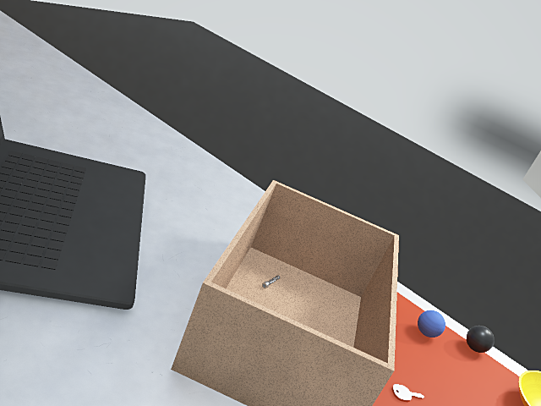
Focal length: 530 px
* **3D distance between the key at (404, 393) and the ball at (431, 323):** 0.144 meters
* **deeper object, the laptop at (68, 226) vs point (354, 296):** point (354, 296)
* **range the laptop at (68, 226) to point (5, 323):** 0.181 meters
